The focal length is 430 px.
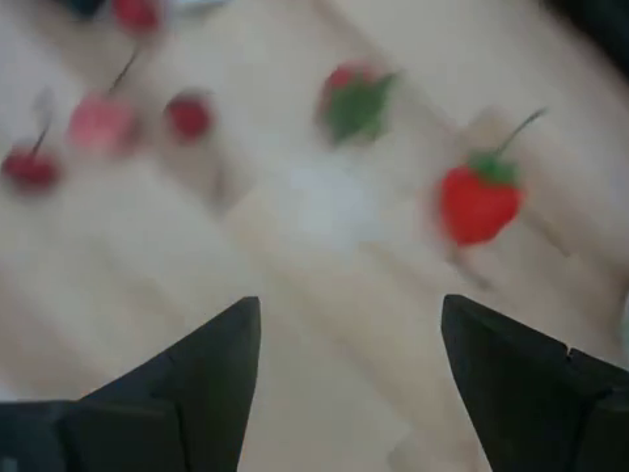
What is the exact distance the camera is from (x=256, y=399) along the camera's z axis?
0.216 m

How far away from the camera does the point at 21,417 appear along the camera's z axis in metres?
0.034

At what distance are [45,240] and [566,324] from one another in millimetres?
280

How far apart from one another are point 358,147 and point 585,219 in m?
0.133

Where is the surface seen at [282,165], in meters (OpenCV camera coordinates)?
(-0.017, -0.037, 0.227)

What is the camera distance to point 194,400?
0.199ft

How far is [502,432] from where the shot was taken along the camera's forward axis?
0.261 feet

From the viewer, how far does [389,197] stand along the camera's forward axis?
0.754ft

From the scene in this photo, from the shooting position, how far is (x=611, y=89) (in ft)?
0.800

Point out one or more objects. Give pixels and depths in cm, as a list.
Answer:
- red strawberry [477, 198]: 20.0 cm

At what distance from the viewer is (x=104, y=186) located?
8.65 inches

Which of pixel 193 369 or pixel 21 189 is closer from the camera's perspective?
pixel 193 369

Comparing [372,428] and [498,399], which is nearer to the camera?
[498,399]

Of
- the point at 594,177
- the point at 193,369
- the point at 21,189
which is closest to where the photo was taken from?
the point at 193,369

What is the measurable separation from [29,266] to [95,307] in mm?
39

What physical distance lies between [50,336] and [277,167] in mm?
144

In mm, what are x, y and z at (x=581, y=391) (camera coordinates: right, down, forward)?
(38, 22, 60)

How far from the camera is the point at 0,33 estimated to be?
22.3 centimetres
